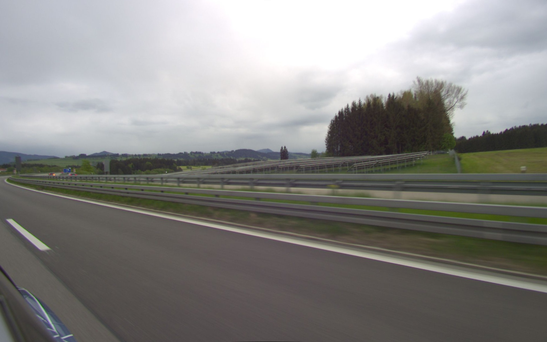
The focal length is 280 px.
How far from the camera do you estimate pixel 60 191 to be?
2333 centimetres

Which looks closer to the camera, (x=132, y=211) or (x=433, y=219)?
(x=433, y=219)

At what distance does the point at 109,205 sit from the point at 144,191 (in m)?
2.51

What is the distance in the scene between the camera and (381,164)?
54079mm

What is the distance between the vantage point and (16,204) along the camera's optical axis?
48.3ft

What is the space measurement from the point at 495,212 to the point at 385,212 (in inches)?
69.1

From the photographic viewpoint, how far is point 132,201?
1350 centimetres

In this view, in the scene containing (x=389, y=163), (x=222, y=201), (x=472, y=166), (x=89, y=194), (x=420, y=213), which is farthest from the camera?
(x=389, y=163)

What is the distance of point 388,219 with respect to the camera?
5.73 metres

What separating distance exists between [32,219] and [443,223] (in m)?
12.0

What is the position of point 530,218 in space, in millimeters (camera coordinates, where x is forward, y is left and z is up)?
(5199, -4780, -859)

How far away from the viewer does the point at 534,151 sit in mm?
77418

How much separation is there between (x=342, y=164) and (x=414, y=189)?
5634 cm

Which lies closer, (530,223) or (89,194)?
(530,223)

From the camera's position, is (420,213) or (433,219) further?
(420,213)

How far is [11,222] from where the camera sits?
9051 millimetres

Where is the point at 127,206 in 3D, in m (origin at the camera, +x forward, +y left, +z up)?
(13.40, 6.69, -1.68)

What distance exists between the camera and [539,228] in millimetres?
4276

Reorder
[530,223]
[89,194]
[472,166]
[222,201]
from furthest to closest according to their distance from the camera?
[472,166], [89,194], [222,201], [530,223]

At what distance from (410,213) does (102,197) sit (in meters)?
16.1

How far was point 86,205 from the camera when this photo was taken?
46.3 feet

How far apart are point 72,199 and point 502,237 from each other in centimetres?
2086

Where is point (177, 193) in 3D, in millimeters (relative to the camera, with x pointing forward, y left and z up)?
(12541, 4047, -1024)
